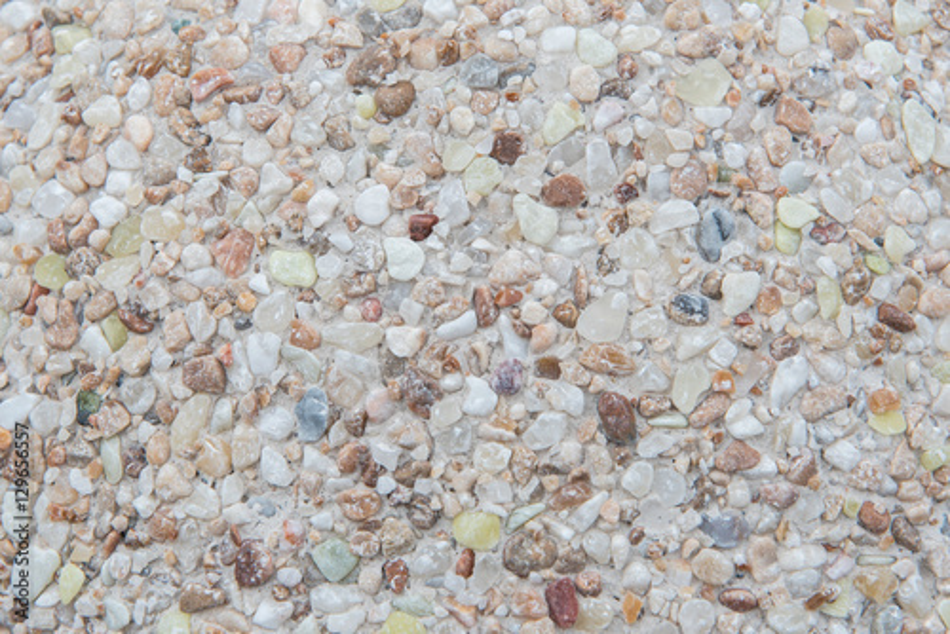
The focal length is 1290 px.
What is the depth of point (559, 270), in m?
0.211
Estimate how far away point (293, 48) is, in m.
0.226
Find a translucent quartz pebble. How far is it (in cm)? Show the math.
Location: (918, 130)
Opposite edges: (911, 99), (926, 162)
Apparent size = sqrt((926 - 911)^2 + (162 - 99)^2) = 65 px
Physical size ≈ 1.1 cm
Distance from the camera = focal length * physical size / apparent size = 1290 * 1.1 / 65 = 21.8 cm
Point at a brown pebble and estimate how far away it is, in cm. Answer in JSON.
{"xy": [607, 359], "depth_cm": 20.8}
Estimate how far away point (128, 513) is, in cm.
21.3
